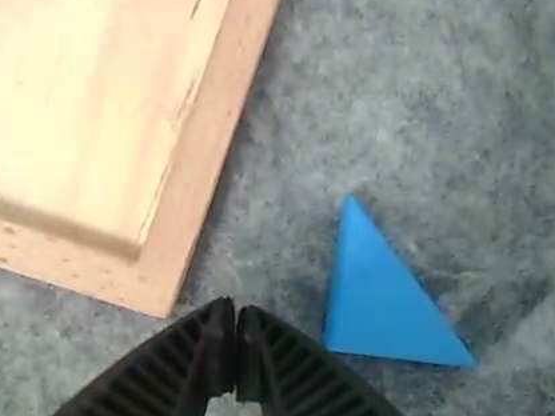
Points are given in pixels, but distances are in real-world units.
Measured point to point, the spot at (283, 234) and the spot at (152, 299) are 0.033 m apart.
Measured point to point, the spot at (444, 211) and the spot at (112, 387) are 0.084 m apart.
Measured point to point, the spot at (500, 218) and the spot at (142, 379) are 0.090 m apart.
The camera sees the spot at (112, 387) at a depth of 0.098 m.
